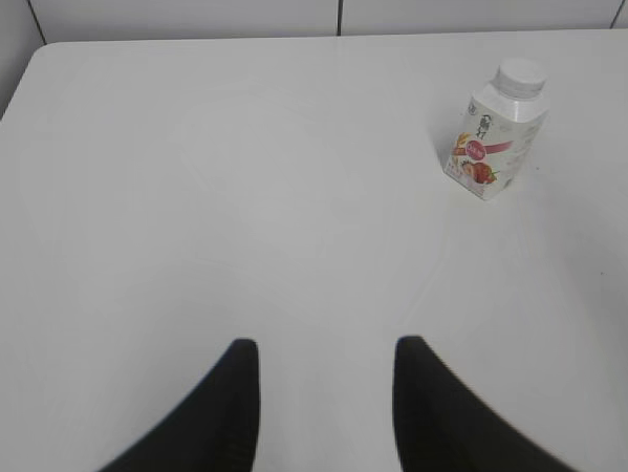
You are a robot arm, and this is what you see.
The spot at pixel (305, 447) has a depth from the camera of 13 in.
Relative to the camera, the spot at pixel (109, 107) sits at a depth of 23 in.
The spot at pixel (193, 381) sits 14 in from the camera.
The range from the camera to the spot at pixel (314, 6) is 26 in.
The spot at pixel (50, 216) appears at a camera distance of 19 in.
